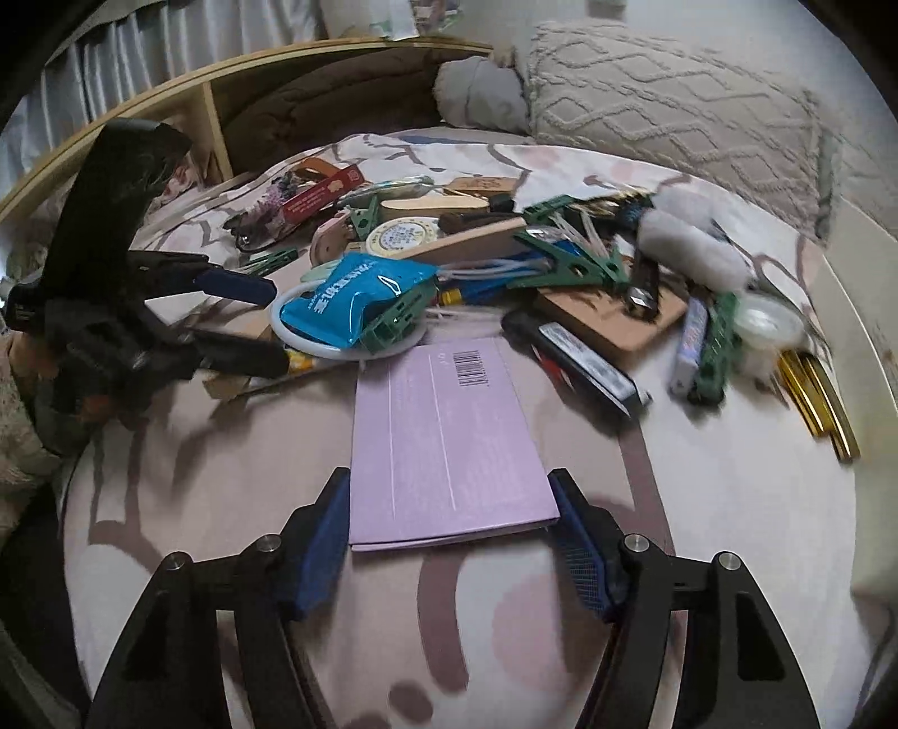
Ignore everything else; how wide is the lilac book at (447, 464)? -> approx. 6.2 cm
